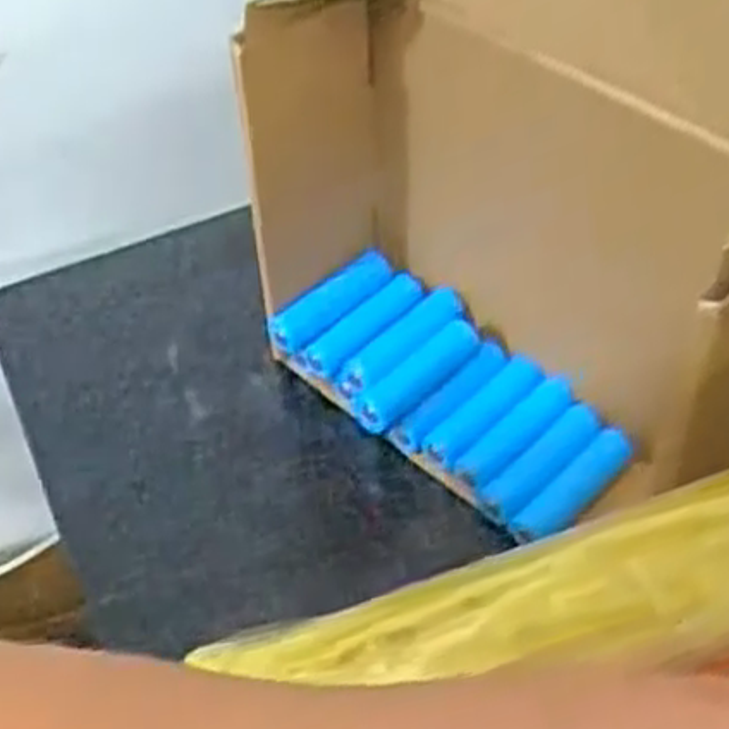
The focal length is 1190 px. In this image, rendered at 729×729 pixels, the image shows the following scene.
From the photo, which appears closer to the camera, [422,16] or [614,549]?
[614,549]

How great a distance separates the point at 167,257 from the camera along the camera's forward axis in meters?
0.469

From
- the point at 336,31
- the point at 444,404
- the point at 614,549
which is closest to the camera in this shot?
the point at 614,549

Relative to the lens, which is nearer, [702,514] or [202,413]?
[702,514]

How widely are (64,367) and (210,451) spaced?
62mm

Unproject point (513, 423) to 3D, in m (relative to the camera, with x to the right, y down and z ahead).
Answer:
(0.050, 0.020, 0.403)

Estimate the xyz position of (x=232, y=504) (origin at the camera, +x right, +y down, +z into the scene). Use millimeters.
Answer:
(-49, 52, 436)

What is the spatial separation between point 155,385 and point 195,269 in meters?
0.055

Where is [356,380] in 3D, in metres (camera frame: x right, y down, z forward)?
(-0.003, 0.006, 0.400)

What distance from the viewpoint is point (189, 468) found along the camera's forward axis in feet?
1.403

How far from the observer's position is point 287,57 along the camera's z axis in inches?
14.34

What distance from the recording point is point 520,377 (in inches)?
16.25

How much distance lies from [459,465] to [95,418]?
5.24 inches

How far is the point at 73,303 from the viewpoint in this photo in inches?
17.75

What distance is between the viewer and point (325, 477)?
17.03 inches

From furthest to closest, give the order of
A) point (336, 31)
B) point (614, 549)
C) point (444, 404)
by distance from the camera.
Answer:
point (444, 404), point (336, 31), point (614, 549)

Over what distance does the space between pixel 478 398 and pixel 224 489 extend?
10.1 centimetres

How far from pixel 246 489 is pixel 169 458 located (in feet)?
0.103

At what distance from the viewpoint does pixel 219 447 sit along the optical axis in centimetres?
43.0

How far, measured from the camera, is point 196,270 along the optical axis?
1.499 feet

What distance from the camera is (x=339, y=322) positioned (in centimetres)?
41.7
